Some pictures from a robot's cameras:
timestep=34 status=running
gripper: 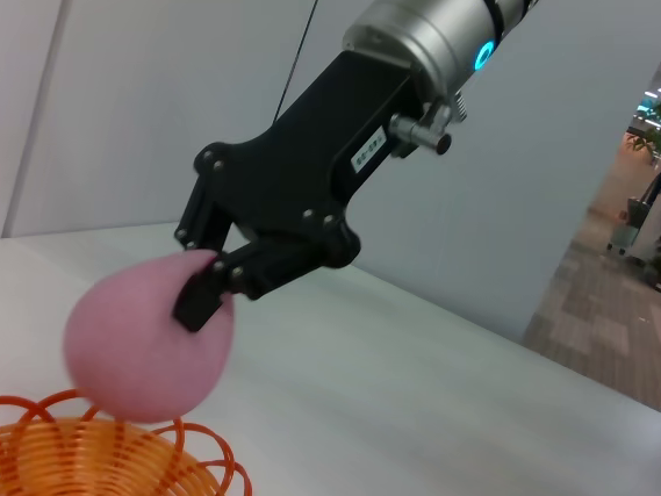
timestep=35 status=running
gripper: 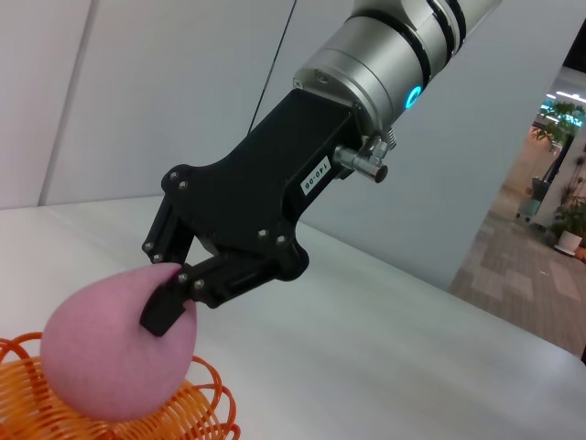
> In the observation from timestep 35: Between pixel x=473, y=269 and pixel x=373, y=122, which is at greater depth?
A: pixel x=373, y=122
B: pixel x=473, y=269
B
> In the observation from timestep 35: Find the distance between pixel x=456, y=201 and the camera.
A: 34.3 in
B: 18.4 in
A
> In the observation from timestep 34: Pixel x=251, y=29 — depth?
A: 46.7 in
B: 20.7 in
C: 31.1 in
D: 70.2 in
C
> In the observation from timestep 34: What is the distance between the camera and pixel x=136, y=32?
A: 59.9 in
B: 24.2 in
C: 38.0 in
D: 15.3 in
B
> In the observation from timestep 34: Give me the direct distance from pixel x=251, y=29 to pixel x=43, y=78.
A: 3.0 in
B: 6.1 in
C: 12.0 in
C
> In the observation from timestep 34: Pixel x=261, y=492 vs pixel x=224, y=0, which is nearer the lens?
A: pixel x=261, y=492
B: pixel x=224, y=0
A
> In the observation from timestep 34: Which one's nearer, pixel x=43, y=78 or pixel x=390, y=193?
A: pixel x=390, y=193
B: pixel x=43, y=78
B
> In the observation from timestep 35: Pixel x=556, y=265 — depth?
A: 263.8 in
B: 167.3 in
B
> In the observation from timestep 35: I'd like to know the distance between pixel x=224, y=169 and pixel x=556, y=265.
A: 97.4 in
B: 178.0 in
B
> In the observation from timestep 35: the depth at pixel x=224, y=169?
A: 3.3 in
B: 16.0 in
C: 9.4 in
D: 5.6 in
C
